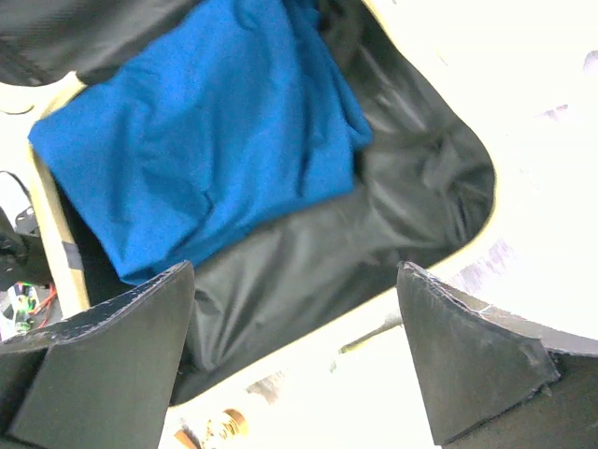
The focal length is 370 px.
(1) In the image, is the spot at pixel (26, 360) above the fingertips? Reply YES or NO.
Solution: NO
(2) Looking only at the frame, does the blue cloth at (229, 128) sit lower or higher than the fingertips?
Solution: higher
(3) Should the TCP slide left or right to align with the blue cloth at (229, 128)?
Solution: left
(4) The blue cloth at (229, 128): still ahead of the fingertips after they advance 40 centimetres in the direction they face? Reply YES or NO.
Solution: NO
